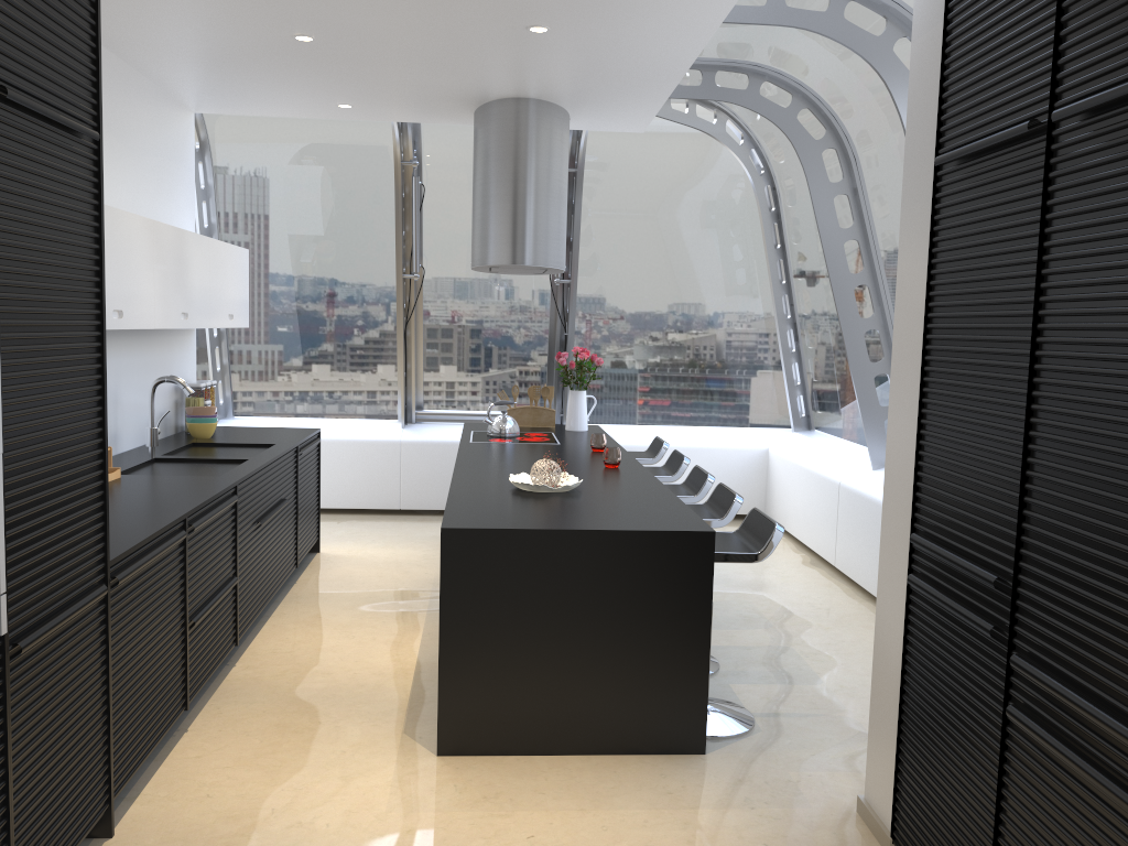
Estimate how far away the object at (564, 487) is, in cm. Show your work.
Endpoints: (508, 479), (583, 480)
Physical size ≈ 33.8 cm
Size in the image = √((583 − 508)² + (480 − 479)²) = 75 px
Focal length ≈ 980 px
Distance = focal length × physical size ÷ size in the image = 980 × 33.8 ÷ 75 = 441.7 cm
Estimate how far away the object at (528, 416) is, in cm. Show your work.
Endpoints: (508, 414), (555, 416)
Physical size ≈ 34.6 cm
Size in the image = √((555 − 508)² + (416 − 414)²) = 47 px
Distance = focal length × physical size ÷ size in the image = 980 × 34.6 ÷ 47 = 721.4 cm
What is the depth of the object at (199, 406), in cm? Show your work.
Endpoints: (199, 381), (202, 439)
Physical size ≈ 37.0 cm
Size in the image = √((202 − 199)² + (439 − 381)²) = 58 px
Distance = focal length × physical size ÷ size in the image = 980 × 37.0 ÷ 58 = 625.2 cm
